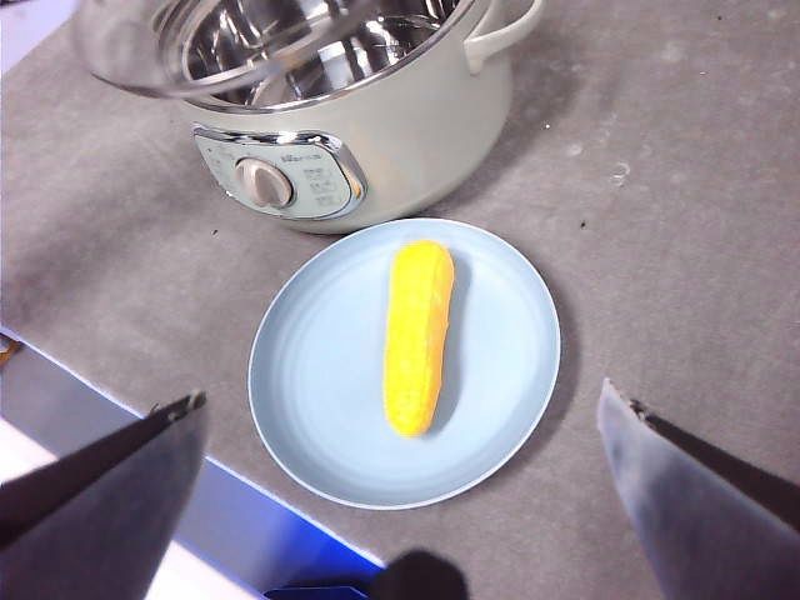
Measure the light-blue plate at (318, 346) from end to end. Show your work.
True size: about 20.2 cm
Edges: (250, 363), (558, 363)
Size in pixels = 558 - 250 = 308 px
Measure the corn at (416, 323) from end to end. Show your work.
True size: about 12.9 cm
Edges: (403, 434), (427, 240)
Size in pixels = sqrt((427 - 403)^2 + (434 - 240)^2) = 195 px
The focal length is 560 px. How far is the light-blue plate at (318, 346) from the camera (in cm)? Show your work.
Distance = focal length * true size / size in pixels = 560 * 20.2 / 308 = 36.7 cm
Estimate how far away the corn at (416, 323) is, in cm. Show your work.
Distance = focal length * true size / size in pixels = 560 * 12.9 / 195 = 37.0 cm
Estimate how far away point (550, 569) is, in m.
0.295
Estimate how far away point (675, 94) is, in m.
0.446
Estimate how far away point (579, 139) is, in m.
0.445
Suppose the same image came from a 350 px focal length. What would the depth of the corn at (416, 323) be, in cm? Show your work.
Distance = focal length * true size / size in pixels = 350 * 12.9 / 195 = 23.2 cm
